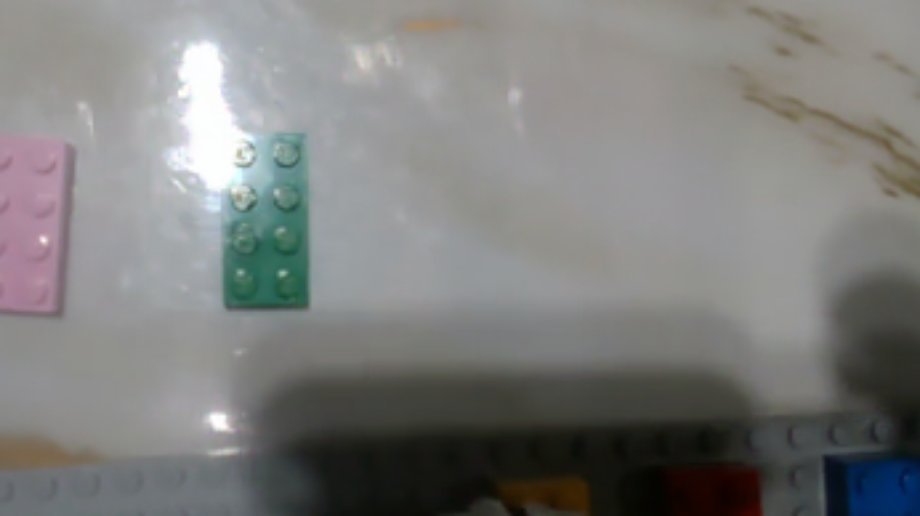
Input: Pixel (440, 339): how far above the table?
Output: 0.0 inches
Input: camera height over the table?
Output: 9.0 inches
